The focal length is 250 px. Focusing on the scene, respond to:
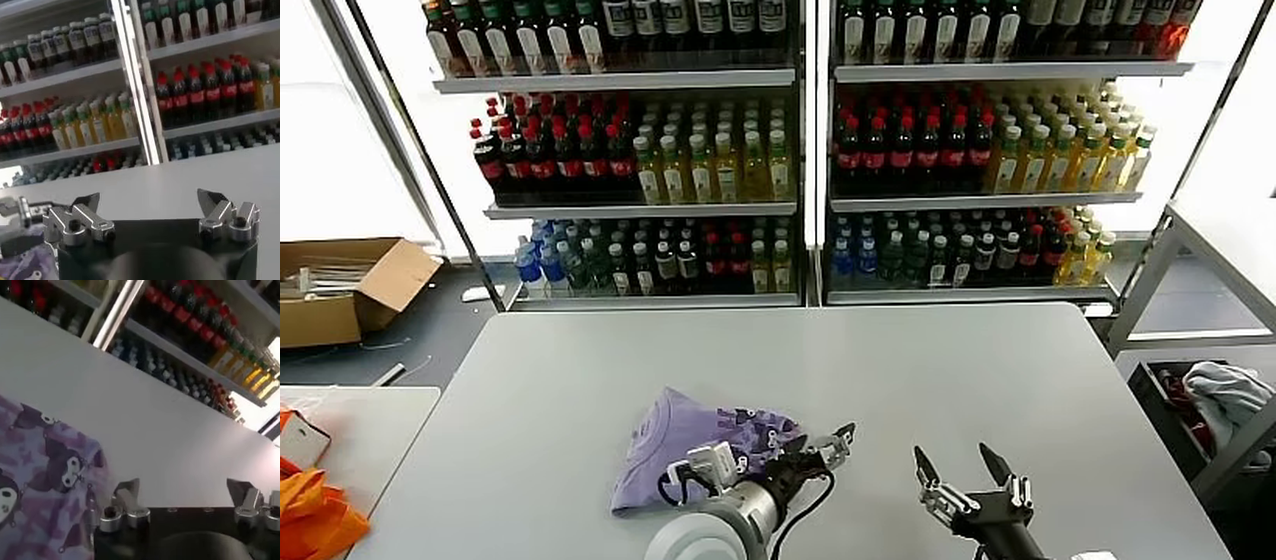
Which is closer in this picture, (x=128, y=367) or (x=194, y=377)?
(x=128, y=367)

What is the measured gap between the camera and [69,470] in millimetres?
266

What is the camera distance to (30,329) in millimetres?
419

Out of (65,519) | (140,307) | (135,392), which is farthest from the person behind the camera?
(140,307)

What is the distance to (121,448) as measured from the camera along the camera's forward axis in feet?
1.13

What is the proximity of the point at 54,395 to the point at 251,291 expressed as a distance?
3.137 feet

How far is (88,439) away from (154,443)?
11.9 cm

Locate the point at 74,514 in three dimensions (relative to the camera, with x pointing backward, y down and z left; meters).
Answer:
(-0.234, 0.086, 0.059)

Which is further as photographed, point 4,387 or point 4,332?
point 4,332

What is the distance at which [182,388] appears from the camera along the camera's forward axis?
1194mm

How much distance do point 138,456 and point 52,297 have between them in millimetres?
934

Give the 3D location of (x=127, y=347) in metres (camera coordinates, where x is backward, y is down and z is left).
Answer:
(-1.170, -0.334, 0.054)

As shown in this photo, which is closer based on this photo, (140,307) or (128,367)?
(128,367)

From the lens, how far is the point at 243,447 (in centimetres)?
58.6

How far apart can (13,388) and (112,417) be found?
0.428 ft

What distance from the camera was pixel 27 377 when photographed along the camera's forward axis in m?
0.34

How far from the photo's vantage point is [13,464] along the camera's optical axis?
0.24 metres

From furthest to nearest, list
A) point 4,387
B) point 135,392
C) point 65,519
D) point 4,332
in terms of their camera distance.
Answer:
point 135,392, point 4,332, point 4,387, point 65,519

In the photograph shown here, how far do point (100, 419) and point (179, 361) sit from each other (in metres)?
1.07

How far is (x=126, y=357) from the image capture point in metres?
1.12

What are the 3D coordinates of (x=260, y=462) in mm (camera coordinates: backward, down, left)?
(-583, 104, -297)

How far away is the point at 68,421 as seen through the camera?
0.33m

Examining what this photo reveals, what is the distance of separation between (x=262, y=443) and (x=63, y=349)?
1.843 ft
